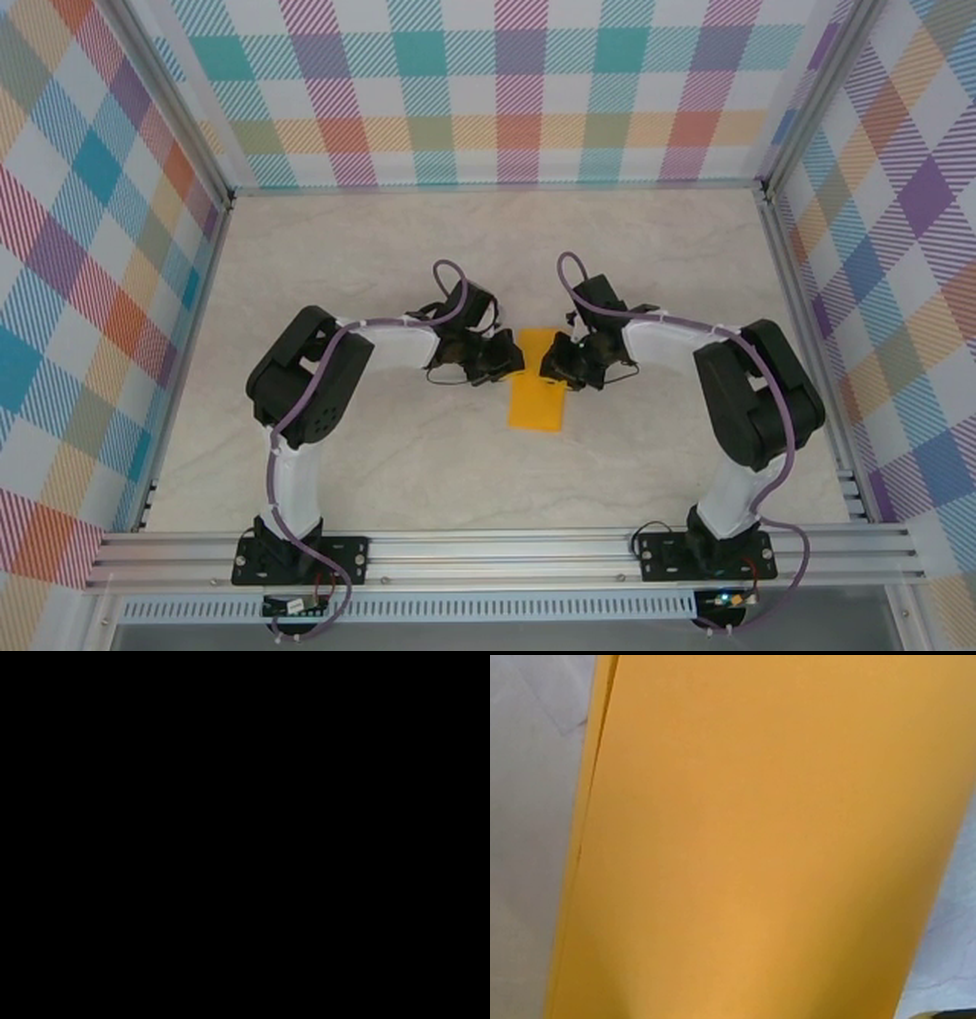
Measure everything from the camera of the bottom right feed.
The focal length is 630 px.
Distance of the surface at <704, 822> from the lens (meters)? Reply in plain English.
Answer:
The camera is separated from the surface at <704, 822> by 0.087 m.
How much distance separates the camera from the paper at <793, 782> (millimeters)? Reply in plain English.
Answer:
The camera is separated from the paper at <793, 782> by 98 mm.
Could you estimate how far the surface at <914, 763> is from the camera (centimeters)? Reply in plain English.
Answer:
From the lens, the surface at <914, 763> is about 11.9 cm away.
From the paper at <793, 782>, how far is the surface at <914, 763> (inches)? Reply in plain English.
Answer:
The estimated distance from the surface at <914, 763> to the paper at <793, 782> is 1.2 in.
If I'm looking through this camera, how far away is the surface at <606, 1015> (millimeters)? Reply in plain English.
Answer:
The camera is separated from the surface at <606, 1015> by 84 mm.
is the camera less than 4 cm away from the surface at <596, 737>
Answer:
No.
